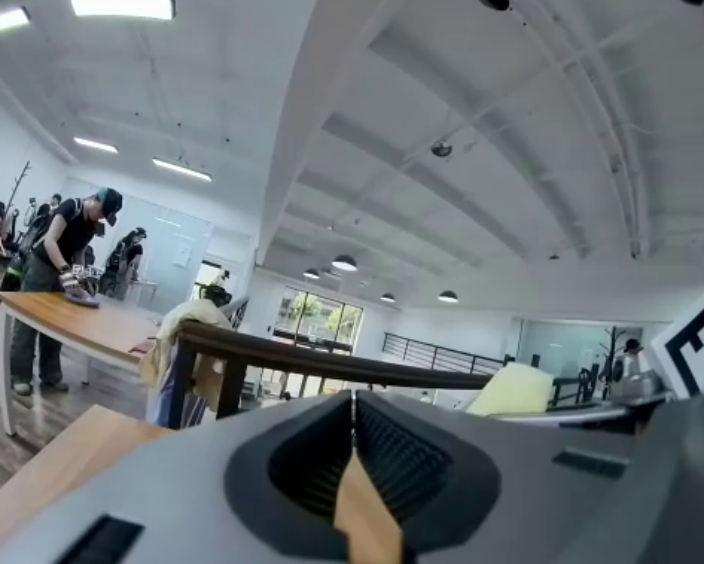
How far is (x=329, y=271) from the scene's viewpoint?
21.451 feet

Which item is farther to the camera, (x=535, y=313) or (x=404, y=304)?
(x=404, y=304)

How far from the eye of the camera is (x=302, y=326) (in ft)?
20.723

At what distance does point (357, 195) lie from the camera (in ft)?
13.683

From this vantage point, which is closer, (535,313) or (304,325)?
(535,313)

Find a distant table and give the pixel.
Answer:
(73,313)

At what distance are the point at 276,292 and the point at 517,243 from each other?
244.24 inches

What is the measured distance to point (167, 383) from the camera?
0.488 meters

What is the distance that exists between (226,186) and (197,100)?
6.454ft

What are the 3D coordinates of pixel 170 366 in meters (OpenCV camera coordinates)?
(-0.499, 0.236, 0.497)

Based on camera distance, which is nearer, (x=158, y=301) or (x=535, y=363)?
(x=158, y=301)

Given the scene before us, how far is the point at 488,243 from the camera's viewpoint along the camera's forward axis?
14.754 feet

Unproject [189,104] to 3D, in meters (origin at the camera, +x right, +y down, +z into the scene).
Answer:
(-2.489, -2.735, 2.440)

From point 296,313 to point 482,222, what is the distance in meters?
5.162

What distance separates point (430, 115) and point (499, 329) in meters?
5.184

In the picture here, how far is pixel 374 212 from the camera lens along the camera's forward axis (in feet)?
14.251

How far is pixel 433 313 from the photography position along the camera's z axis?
623.7cm

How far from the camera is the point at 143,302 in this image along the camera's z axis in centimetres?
325.5
